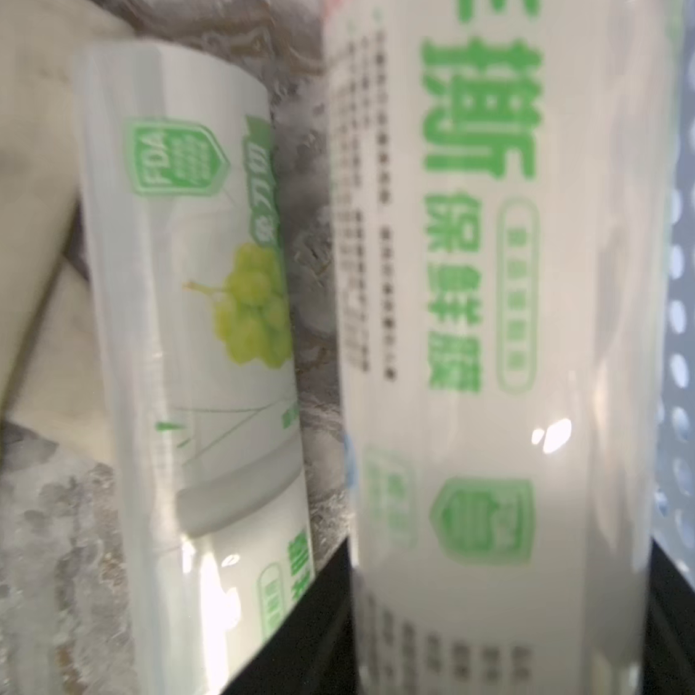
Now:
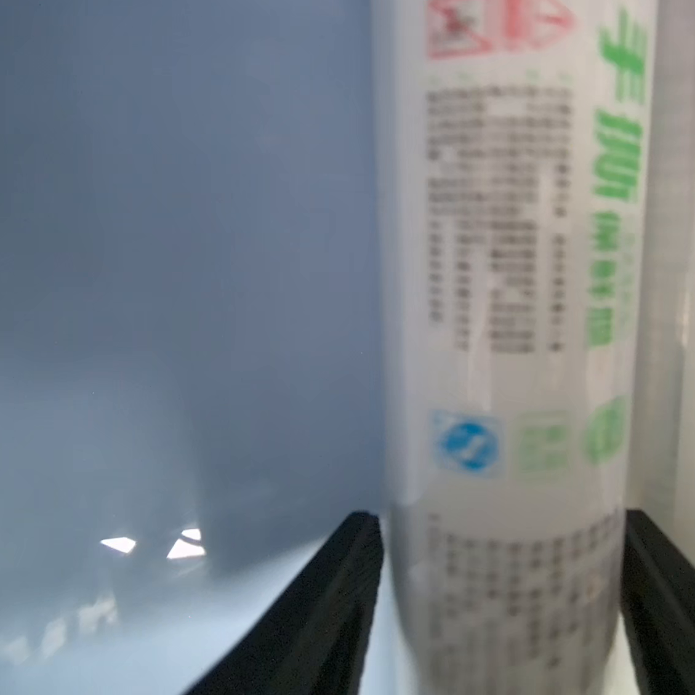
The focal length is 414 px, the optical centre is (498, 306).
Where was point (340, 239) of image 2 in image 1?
out of view
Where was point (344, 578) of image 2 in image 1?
on the gripper
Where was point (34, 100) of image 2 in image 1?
out of view
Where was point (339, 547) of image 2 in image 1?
on the gripper
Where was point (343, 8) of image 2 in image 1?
out of view
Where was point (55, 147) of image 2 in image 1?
out of view
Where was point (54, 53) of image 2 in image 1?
out of view
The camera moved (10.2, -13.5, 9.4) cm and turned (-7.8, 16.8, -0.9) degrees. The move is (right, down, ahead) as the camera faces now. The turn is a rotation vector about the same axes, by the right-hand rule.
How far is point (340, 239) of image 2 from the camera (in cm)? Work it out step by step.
In image 1: out of view, so can't triangulate
Depth ≈ 9.0 cm
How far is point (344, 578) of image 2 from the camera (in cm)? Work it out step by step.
In image 1: it moves with the camera, so can't triangulate
Depth ≈ 7.7 cm
